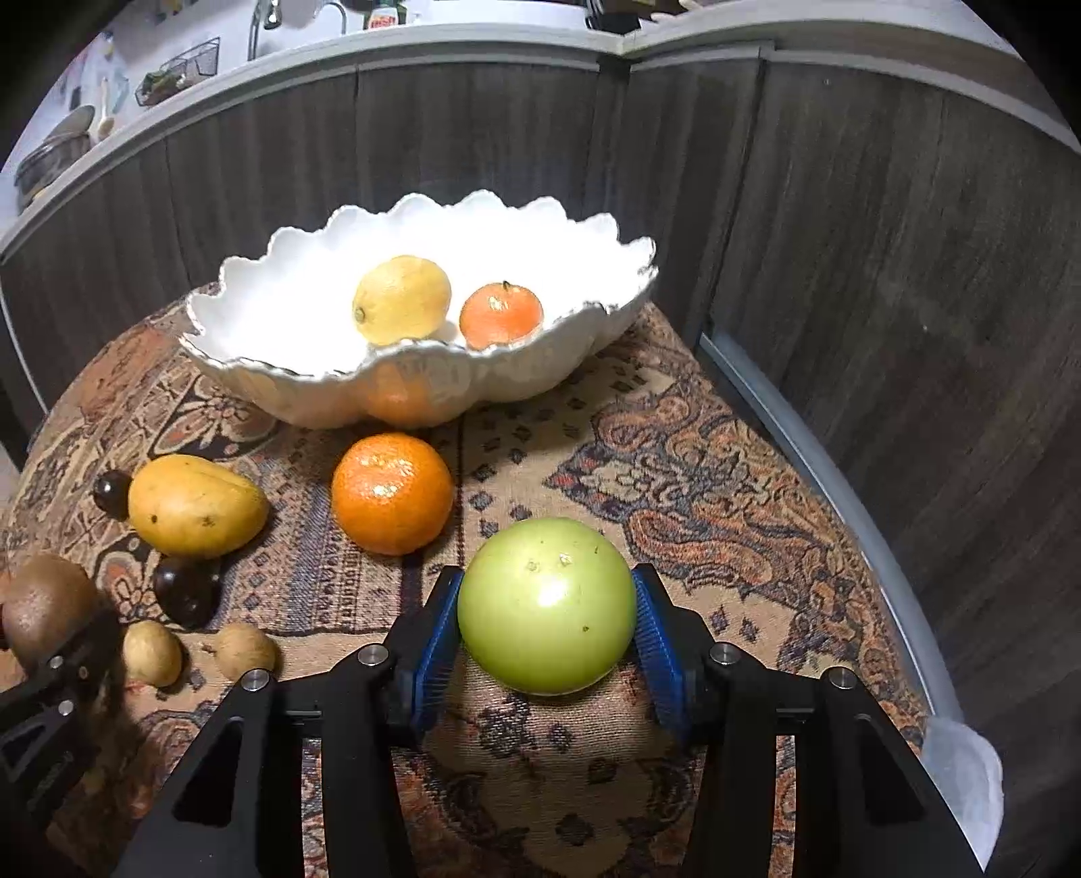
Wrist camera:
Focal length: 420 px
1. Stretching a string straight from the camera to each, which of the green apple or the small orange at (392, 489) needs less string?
the green apple
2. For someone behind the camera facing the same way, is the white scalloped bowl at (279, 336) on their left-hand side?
yes
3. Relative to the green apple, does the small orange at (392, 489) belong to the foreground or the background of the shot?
the background
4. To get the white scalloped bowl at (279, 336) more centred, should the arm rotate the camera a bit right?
no
